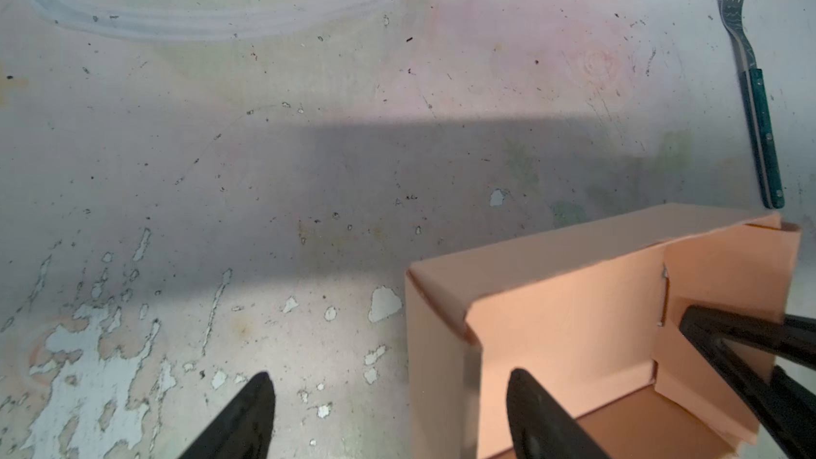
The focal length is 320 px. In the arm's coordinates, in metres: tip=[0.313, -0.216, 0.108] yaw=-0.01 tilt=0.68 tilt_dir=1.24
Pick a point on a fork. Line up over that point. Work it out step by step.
Fork: at (731, 1)
Spot straight below the gripper: (340, 321)
Gap right in the picture ~ 0.359 m
Gap up in the picture ~ 0.257 m
Picture right, in the arm's axes = (cos(yaw), sin(yaw)) = (cos(-0.01), sin(-0.01)) = (1.000, -0.010)
Picture up, in the arm's axes = (-sin(yaw), cos(yaw)) = (0.010, 1.000)
Move = gap right * picture right + gap up * picture up = 0.359 * (1.000, -0.010) + 0.257 * (0.010, 1.000) = (0.362, 0.253) m
New position = tip + move = (0.313, -0.216) + (0.362, 0.253) = (0.675, 0.037) m
Distance to move = sqrt(0.362**2 + 0.253**2) = 0.442 m
Already lined up (within 0.02 m)? 0.442 >= 0.02, so no
